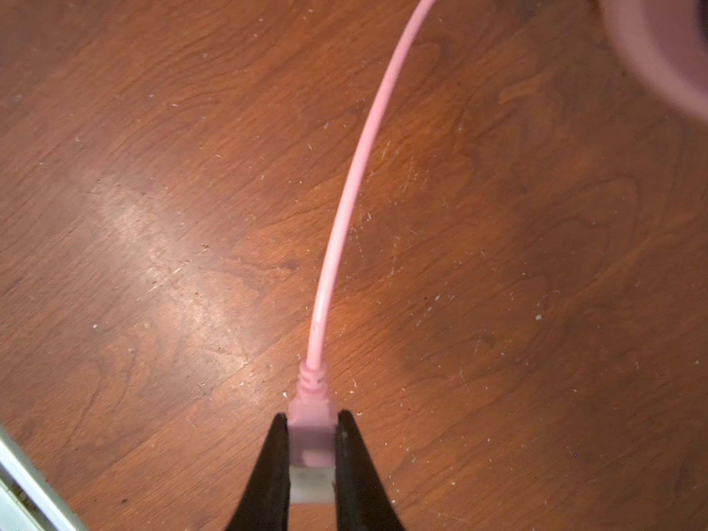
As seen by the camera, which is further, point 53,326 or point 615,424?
point 615,424

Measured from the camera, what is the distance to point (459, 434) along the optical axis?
8.33 inches

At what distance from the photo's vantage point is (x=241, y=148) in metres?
0.165

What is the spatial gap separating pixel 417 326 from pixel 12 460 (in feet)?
0.891

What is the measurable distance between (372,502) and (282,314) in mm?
129

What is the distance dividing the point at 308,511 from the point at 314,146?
0.729 ft

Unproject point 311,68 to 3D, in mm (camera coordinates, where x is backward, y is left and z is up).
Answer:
(-167, 25, 106)

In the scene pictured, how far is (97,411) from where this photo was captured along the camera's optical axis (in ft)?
0.556

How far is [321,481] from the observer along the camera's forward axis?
81 millimetres

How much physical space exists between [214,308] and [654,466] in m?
0.310

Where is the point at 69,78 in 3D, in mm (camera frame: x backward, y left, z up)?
(-144, 161, 99)

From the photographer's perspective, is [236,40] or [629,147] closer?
[236,40]

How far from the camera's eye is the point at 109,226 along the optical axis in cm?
15.8

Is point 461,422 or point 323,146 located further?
point 461,422

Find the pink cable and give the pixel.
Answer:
(357, 169)

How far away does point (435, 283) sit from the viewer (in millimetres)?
195

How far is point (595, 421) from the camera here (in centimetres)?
22.6

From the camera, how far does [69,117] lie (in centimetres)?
14.7
